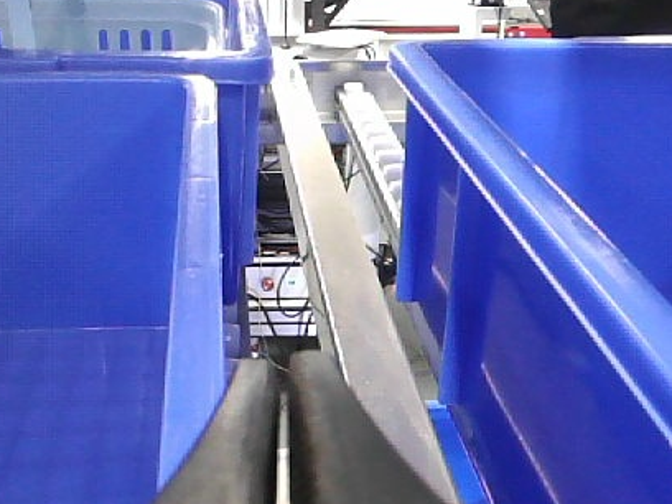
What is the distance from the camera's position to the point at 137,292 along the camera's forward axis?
476mm

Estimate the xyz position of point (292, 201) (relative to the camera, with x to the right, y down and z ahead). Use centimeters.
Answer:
(-3.5, -4.0, 64.6)

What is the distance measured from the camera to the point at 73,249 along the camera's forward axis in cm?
45.9

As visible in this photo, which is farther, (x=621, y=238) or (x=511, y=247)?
(x=621, y=238)

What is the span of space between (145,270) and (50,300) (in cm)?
6.0

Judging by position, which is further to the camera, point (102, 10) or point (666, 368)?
point (102, 10)

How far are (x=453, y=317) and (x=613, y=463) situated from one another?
0.15m

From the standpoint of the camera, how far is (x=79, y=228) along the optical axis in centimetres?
45.2

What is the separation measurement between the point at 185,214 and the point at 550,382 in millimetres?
149

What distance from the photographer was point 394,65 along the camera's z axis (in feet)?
1.55

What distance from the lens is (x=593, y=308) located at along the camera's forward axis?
0.776 ft

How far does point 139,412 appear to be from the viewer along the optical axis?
42.5cm

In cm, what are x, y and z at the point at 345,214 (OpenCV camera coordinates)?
(0.7, -2.8, 60.0)

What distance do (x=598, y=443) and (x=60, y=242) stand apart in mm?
309

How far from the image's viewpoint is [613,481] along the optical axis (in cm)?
27.0

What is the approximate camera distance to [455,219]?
1.262ft

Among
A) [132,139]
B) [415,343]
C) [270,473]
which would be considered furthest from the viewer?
[415,343]

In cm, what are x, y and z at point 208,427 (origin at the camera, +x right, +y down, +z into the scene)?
(-1.5, 2.1, 9.6)

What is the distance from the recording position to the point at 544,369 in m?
0.32

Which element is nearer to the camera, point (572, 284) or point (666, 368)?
point (666, 368)

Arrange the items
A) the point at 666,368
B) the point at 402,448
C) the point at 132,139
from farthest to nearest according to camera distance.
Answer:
1. the point at 132,139
2. the point at 402,448
3. the point at 666,368

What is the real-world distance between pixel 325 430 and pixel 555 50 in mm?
432

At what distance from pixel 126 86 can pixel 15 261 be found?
0.410 ft
